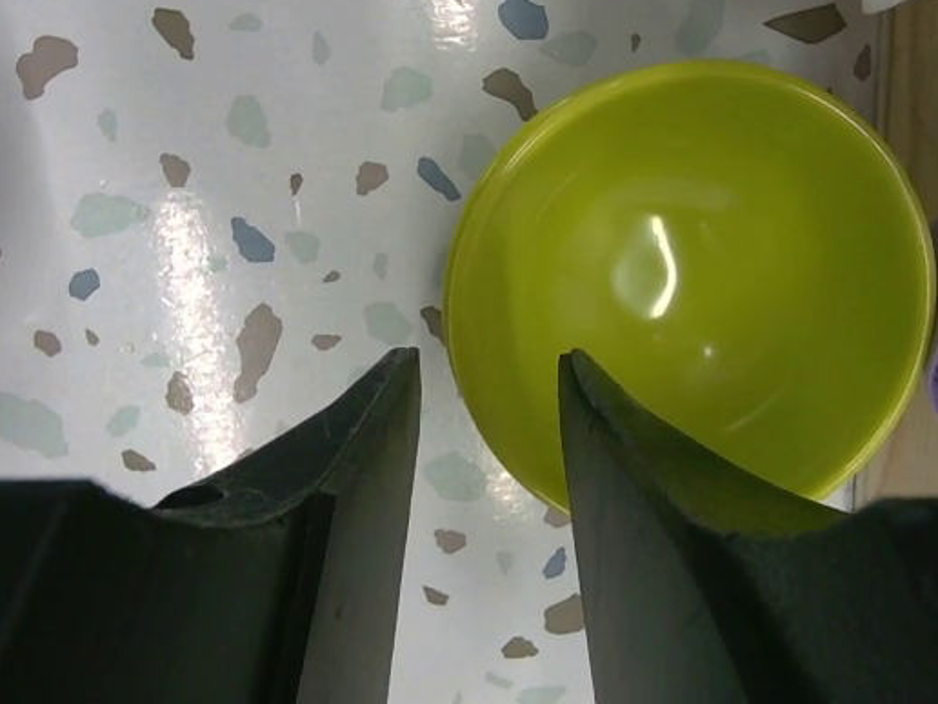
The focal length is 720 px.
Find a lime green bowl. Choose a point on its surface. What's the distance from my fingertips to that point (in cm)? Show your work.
Where the fingertips would meet: pixel (485, 364), depth ≈ 14.9 cm
Lime green bowl: pixel (702, 222), depth ≈ 19.5 cm
Ahead = object depth - fingertip depth = 19.5 - 14.9 = 4.6 cm
Right of the fingertips ≈ 5.9 cm
Down from the fingertips ≈ -3.3 cm
Distance = √(ahead² + right² + down²) = √(4.6² + 5.9² + (-3.3)²) = 8.2 cm
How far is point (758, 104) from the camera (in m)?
0.16
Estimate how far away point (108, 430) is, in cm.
21.4
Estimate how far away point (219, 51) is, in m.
0.20
